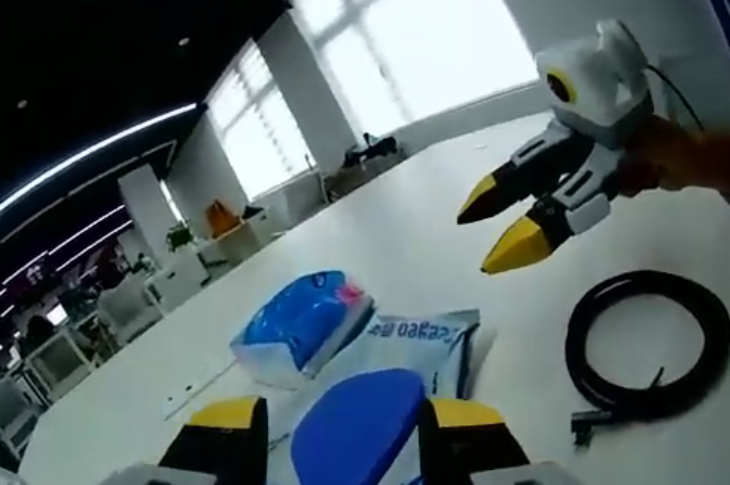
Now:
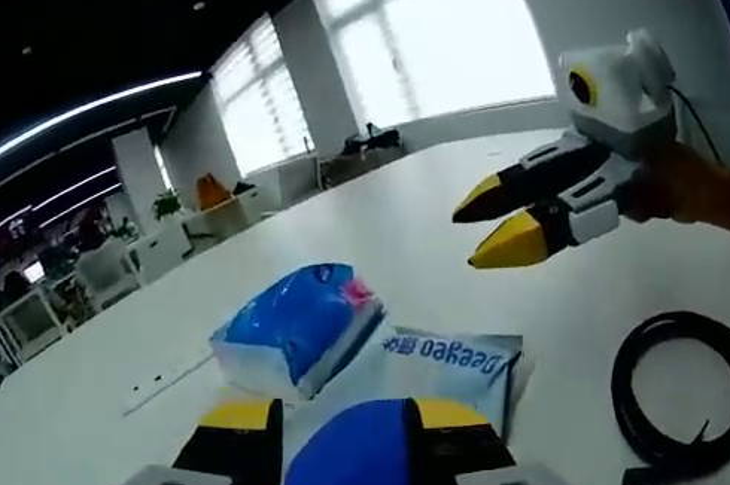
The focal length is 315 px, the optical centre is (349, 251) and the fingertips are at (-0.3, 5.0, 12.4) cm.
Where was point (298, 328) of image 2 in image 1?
[300, 326]
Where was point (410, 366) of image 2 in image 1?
[389, 345]
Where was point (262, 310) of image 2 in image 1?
[270, 314]
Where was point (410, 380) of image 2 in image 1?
[388, 355]
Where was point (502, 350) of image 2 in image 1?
[462, 323]
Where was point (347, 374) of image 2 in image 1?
[341, 356]
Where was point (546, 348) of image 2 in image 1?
[509, 322]
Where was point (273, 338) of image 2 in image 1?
[278, 335]
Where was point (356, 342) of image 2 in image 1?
[351, 332]
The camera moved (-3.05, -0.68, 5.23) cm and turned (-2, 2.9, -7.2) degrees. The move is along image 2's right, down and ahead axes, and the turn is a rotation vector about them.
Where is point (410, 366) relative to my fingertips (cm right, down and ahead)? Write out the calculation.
In image 1: (389, 345)
Lens distortion: small
With the camera's turn undone = (389, 345) rotated by (2, -2.9, 7.2) degrees = (361, 336)
Disparity in x = 361 − 410 = -49 px
Pixels from centre = 361 − 349 = 12 px
Depth = (focal length × move right − pixels from centre × move ahead) / disparity = (315 × (-3.05) − 12 × 5.23) / (-49) = (-960.75 − 62.76) / (-49) = -1023.51 / (-49) = 20.9 cm
Right of the camera ≈ 4.3 cm
Down from the camera ≈ 8.1 cm
Offset = (right, down, depth) − fingertips = (4.3, 8.1, 20.9) − (-0.3, 5.0, 12.4) = (4.6, 3.1, 8.5) cm
If I closed now, would that point be between the fingertips? no
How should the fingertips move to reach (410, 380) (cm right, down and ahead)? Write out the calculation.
In image 1: (388, 355)
Lens distortion: small
With the camera's turn undone = (388, 355) rotated by (2, -2.9, 7.2) degrees = (359, 346)
Disparity in x = 359 − 410 = -51 px
Pixels from centre = 359 − 349 = 10 px
Depth = (focal length × move right − pixels from centre × move ahead) / disparity = (315 × (-3.05) − 10 × 5.23) / (-51) = (-960.75 − 52.3) / (-51) = -1013.05 / (-51) = 19.9 cm
Right of the camera ≈ 4.1 cm
Down from the camera ≈ 8.7 cm
Offset = (right, down, depth) − fingertips = (4.1, 8.7, 19.9) − (-0.3, 5.0, 12.4) = (4.4, 3.7, 7.5) cm
If I closed now, would that point be between the fingertips? no
